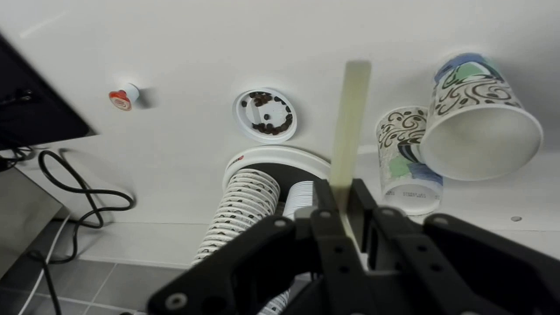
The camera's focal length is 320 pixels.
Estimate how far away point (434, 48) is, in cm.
33.9
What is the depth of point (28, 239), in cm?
84.2
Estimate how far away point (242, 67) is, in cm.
41.7
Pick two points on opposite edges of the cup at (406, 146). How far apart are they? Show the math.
True size ≈ 13.2 cm
Edges: (401, 107), (416, 215)
Apparent size = √((416 - 401)² + (215 - 107)²) = 109 px
